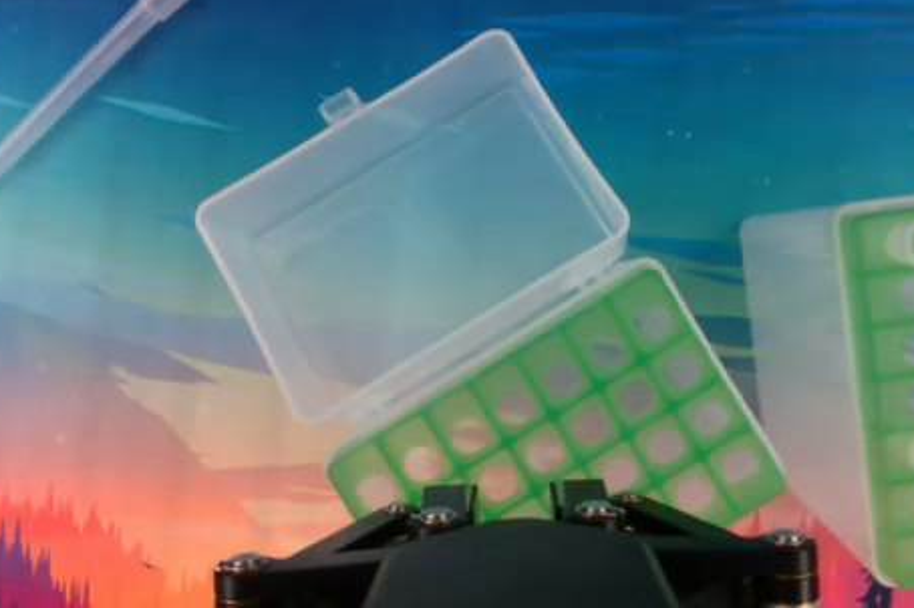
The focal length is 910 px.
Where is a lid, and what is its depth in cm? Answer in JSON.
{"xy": [433, 222], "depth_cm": 41.3}
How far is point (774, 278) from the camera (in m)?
0.388
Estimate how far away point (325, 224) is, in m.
0.411
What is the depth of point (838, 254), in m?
0.292
